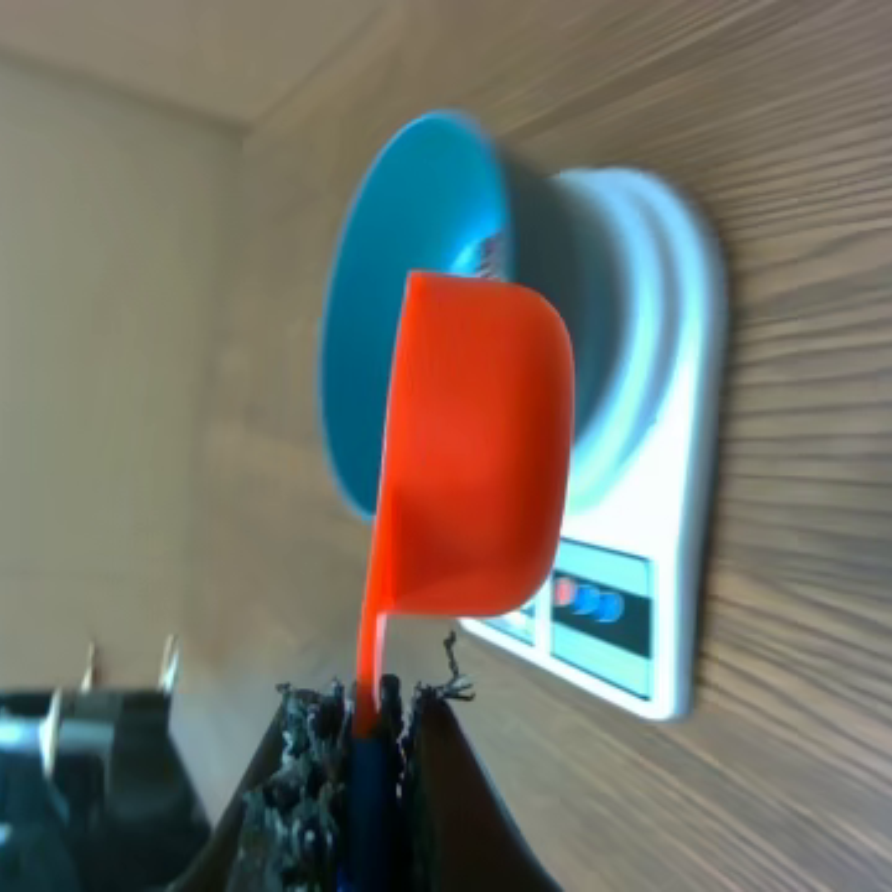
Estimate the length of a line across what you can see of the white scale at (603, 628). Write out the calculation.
Real size ≈ 20.6 cm
Edges: (572, 682), (672, 189)
Apparent size = √((672 - 572)² + (682 - 189)²) = 503 px
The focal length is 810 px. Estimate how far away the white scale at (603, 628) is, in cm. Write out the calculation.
Depth = focal length · real size / apparent size = 810 · 20.6 / 503 = 33.2 cm
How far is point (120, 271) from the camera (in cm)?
99.7
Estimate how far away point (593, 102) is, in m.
0.397
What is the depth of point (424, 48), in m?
0.579
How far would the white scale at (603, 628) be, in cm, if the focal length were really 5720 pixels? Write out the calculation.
Depth = focal length · real size / apparent size = 5720 · 20.6 / 503 = 234.3 cm
